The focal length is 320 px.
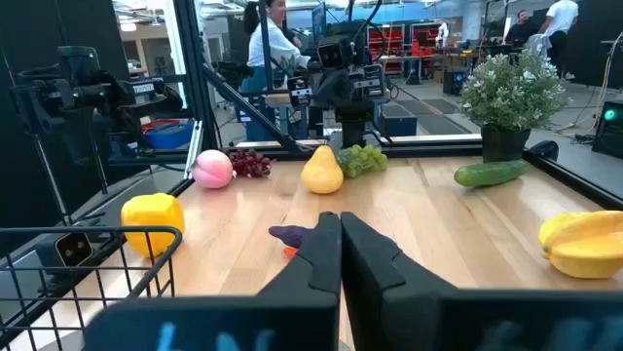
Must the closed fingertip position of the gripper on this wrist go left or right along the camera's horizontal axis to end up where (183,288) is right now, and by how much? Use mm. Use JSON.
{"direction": "left", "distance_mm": 171}

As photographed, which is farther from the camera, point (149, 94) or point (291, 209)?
point (149, 94)

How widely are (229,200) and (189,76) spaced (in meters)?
0.33

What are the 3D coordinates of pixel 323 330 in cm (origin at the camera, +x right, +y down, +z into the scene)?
(0.2, 1.7, 3.3)

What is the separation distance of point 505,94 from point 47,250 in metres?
0.78

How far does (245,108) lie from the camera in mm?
783

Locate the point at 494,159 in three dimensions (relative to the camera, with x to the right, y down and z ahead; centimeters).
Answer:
(40.1, -3.3, 66.8)

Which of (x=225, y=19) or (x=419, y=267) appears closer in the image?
(x=419, y=267)

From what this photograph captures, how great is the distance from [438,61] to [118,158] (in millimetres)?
4969

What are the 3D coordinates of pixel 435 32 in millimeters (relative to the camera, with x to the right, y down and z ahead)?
(1910, -2134, 4645)

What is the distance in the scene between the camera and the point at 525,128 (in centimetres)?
61.1

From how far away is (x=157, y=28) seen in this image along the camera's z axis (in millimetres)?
3833

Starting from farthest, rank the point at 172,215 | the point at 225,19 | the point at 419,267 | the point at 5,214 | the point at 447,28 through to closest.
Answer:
the point at 447,28, the point at 225,19, the point at 5,214, the point at 172,215, the point at 419,267

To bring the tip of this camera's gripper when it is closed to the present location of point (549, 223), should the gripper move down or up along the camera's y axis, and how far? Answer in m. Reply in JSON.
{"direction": "down", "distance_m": 0.042}

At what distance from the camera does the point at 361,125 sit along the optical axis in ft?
2.47

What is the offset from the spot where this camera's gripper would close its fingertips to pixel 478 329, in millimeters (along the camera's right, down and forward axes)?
(9, -1, -73)

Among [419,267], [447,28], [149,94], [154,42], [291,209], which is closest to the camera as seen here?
[419,267]

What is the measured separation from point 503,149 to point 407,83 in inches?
191.68

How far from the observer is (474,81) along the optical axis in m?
0.63

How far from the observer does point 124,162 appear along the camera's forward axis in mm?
833

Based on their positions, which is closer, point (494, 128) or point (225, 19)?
point (494, 128)

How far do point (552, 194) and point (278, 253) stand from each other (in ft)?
1.65

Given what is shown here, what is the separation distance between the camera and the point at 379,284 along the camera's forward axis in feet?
0.22

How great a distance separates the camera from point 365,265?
0.08 m

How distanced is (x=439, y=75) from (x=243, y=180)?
491.4cm

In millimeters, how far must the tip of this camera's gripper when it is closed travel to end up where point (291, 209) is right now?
472

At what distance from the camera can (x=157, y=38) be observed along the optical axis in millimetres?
3876
